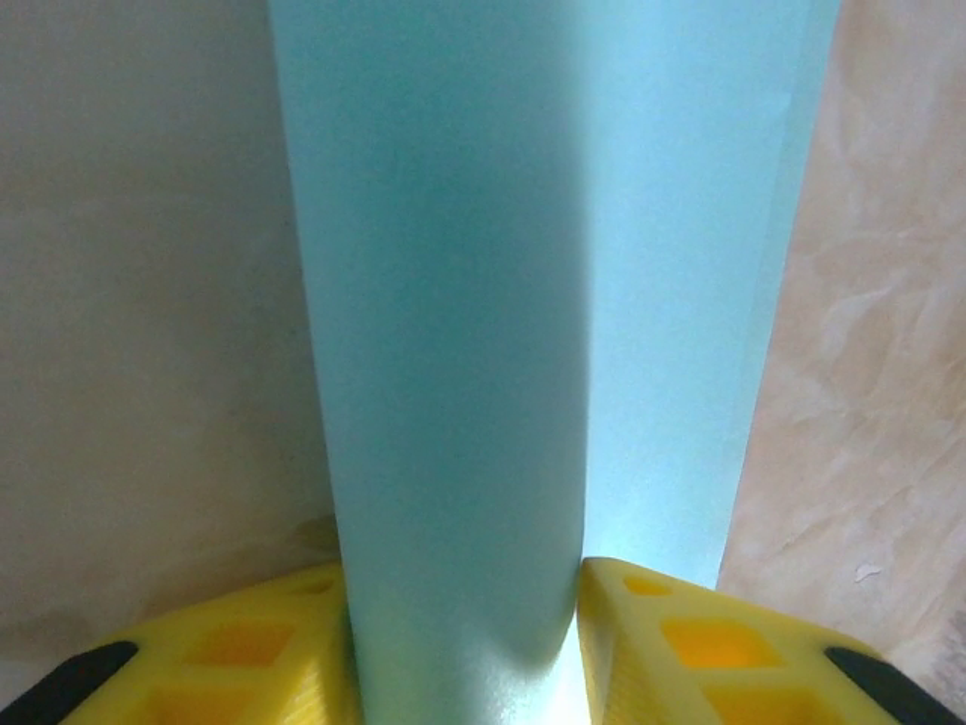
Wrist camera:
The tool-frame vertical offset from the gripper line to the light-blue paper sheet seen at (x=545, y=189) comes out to 6 cm up.
